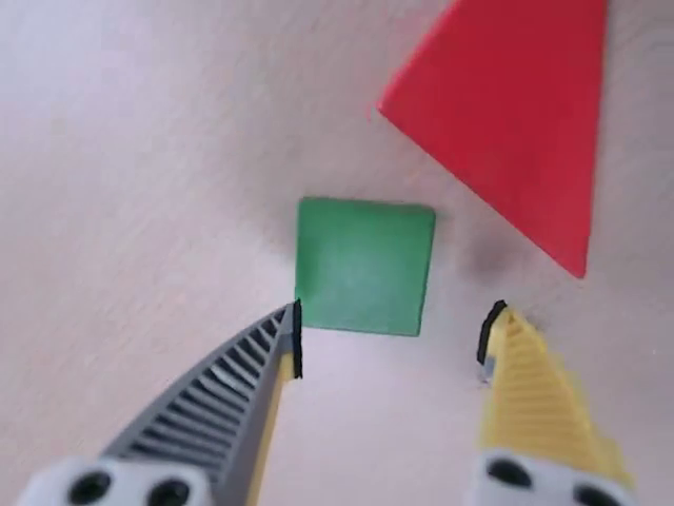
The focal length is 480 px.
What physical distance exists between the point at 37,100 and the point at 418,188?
4.01 inches

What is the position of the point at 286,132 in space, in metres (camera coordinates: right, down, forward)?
(-0.010, -0.029, 0.122)

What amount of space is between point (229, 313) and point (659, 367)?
0.128 metres

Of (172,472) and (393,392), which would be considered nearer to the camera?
(172,472)

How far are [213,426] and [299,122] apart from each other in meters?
0.074

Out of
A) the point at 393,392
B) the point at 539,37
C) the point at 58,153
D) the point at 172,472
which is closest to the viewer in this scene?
the point at 172,472

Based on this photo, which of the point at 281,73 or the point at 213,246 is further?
the point at 213,246

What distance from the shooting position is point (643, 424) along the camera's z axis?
0.148 metres

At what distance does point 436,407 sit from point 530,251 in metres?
0.058

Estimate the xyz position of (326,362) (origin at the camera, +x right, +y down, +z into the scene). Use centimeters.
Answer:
(0.0, 3.6, 14.9)

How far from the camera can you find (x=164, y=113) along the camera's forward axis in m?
0.123

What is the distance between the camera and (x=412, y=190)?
125mm

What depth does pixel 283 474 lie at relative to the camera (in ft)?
0.554

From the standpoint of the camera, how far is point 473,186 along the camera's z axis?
0.123 m

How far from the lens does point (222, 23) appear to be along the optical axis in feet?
0.373

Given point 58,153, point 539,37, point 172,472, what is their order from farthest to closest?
point 58,153
point 539,37
point 172,472

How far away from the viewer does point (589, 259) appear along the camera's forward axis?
129mm

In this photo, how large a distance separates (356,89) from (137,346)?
0.341 ft

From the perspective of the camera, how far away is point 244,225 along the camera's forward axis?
0.438 feet

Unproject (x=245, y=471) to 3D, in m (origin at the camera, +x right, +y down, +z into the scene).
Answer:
(-0.014, 0.038, 0.082)

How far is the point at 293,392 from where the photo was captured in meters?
0.155

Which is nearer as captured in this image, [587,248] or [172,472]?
[172,472]

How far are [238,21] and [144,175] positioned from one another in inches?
1.86
